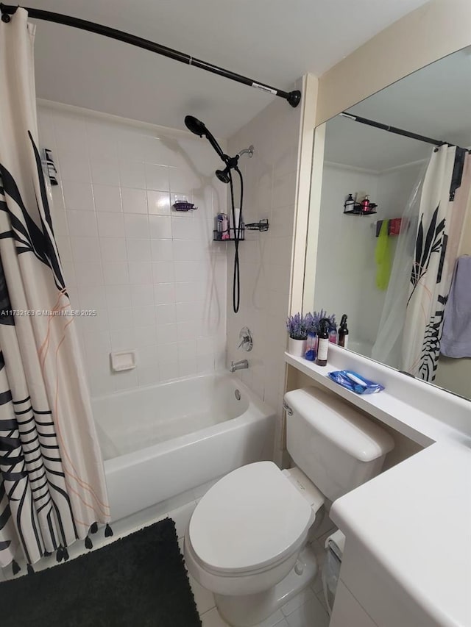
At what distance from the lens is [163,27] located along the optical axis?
0.88 m

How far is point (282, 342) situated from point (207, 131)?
1175mm

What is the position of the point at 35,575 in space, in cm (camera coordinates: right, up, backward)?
(-88, -116, -111)

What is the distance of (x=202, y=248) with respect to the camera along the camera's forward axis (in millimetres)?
1860

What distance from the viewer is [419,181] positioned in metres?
1.11

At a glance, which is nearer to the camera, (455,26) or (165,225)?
(455,26)

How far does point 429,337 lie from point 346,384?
402 millimetres

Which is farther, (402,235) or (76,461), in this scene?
(402,235)

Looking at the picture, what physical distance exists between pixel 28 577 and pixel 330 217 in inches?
89.1

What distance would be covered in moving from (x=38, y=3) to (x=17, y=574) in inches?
87.1

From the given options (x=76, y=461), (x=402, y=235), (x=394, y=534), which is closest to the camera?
(x=394, y=534)

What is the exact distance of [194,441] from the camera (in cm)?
129

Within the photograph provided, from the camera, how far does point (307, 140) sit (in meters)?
1.19

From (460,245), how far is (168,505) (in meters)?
1.84

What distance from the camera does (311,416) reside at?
1027 mm

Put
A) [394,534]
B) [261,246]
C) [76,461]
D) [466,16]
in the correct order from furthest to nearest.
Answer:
[261,246] > [76,461] > [466,16] > [394,534]

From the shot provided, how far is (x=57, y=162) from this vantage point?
141cm

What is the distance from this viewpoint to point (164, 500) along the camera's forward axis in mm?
1303

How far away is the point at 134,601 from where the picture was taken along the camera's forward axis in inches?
40.7

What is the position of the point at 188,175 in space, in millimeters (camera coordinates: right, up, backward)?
(-321, 935, -1704)

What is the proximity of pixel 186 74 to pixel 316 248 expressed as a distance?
38.2 inches

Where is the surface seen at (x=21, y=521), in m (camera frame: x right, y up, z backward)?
(-0.82, -0.80, -0.97)

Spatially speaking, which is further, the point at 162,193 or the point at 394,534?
the point at 162,193
